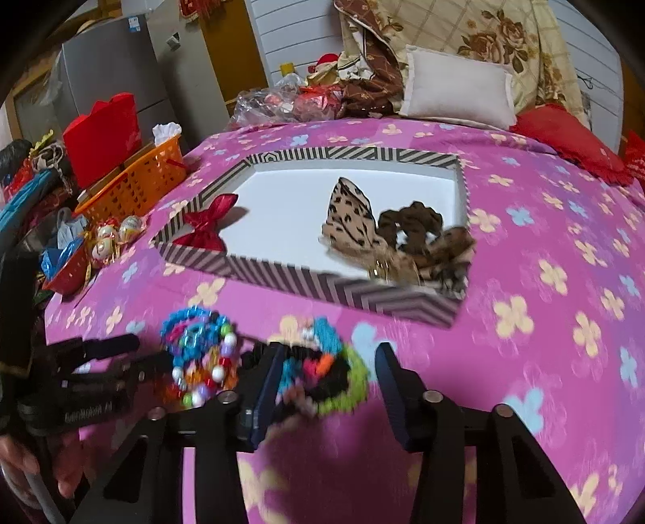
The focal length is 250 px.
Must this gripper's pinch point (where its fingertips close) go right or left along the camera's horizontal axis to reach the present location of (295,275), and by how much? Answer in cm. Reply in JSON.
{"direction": "left", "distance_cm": 2.1}

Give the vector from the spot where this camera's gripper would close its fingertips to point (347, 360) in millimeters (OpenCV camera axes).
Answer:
(12, 8, 15)

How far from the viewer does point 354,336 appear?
0.17 m

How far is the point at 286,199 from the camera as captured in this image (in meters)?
0.30

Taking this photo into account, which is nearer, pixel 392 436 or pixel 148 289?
pixel 392 436

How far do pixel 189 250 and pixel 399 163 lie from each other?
0.27m

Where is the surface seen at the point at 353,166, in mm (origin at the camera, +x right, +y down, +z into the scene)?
(40, -168, 319)

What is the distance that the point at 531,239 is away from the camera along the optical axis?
0.620ft

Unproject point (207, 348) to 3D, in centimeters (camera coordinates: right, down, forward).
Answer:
(-8.9, 4.8, 17.0)

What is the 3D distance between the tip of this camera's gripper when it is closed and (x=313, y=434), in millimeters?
51

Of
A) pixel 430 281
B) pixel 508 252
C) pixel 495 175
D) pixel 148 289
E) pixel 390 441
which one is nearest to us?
pixel 390 441

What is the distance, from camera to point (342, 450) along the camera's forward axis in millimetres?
118

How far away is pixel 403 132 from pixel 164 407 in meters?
0.57

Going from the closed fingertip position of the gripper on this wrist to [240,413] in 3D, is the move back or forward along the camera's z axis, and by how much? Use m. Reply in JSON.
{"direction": "back", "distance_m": 0.059}

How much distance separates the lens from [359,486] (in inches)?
4.02

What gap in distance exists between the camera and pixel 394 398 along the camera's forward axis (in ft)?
0.27

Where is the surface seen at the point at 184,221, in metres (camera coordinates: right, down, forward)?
(-0.189, -0.087, 0.290)

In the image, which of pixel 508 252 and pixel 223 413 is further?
pixel 508 252

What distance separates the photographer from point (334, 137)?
0.47 meters

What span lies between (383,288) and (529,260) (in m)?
0.16

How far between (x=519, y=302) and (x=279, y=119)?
2.944 ft

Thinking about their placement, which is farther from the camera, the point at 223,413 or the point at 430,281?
the point at 430,281

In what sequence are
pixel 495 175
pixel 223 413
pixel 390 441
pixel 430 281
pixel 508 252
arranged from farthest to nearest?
pixel 495 175 → pixel 508 252 → pixel 430 281 → pixel 390 441 → pixel 223 413

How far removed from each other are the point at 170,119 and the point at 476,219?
153.1cm

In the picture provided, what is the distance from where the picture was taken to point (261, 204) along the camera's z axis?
1.010 ft

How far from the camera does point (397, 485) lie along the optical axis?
0.10 metres

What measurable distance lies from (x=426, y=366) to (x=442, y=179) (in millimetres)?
247
